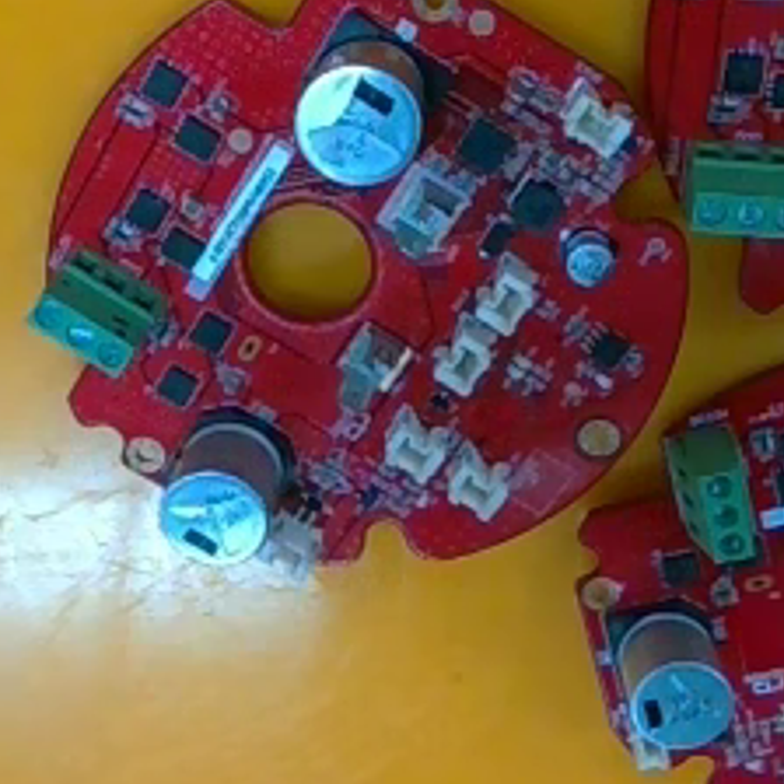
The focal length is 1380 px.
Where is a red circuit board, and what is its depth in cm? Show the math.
Pixel: (575, 379)
Edges: (102, 104), (631, 432)
Size in pixels = √((631 − 102)² + (432 − 104)²) = 622 px
Actual size ≈ 9.2 cm
Distance from the camera = focal length × actual size ÷ size in pixels = 1380 × 9.2 ÷ 622 = 20.4 cm
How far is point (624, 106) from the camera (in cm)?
18.3
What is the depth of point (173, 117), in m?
0.195
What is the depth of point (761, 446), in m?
0.217
